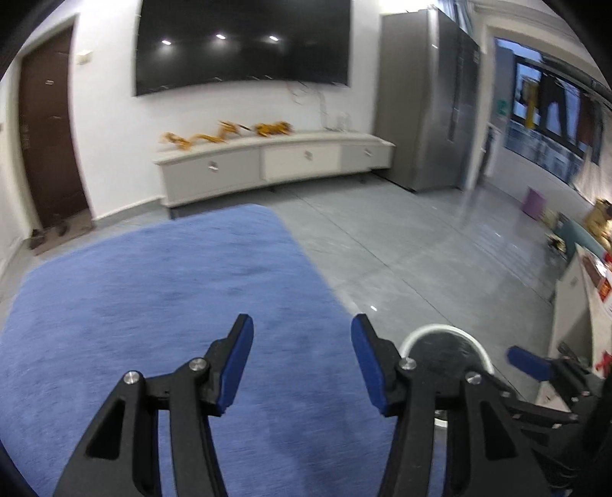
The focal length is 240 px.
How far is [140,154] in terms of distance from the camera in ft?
3.705

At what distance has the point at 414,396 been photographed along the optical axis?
6.1cm

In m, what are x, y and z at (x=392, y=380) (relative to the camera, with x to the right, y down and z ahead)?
(0.033, 0.045, 0.073)

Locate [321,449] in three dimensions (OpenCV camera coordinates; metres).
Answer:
(0.014, 0.144, 0.132)

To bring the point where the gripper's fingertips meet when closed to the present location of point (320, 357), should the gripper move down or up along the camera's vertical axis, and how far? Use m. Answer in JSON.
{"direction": "down", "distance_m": 0.055}

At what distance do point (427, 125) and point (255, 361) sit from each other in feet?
6.468

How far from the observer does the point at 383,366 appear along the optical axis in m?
0.080

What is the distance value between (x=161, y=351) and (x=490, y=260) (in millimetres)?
1633

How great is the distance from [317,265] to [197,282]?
79.2 cm

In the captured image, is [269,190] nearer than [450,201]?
Yes

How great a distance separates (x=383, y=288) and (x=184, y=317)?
0.852m

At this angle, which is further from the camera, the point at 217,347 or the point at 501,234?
the point at 501,234

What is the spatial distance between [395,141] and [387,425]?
2123 mm

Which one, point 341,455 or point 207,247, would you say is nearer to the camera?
point 341,455

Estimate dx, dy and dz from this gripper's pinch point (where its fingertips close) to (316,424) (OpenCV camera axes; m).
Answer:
(0.011, 0.095, 0.018)

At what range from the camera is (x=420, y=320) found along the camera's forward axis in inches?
31.40

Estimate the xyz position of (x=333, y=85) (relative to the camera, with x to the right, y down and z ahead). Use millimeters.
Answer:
(236, -1322, 1435)

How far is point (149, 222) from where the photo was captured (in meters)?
1.285

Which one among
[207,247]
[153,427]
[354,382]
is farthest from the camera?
[207,247]

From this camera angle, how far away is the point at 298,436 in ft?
0.461

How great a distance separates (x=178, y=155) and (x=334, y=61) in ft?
4.347

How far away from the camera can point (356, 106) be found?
1.712 metres

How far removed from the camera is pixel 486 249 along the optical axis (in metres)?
1.222

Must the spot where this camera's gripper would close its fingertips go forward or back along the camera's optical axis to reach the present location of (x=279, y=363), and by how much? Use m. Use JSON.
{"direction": "forward", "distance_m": 0.061}

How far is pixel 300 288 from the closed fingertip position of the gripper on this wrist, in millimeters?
135

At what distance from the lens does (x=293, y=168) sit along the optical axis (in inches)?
58.80

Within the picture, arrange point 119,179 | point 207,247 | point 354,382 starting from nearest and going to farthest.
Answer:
point 354,382 < point 207,247 < point 119,179
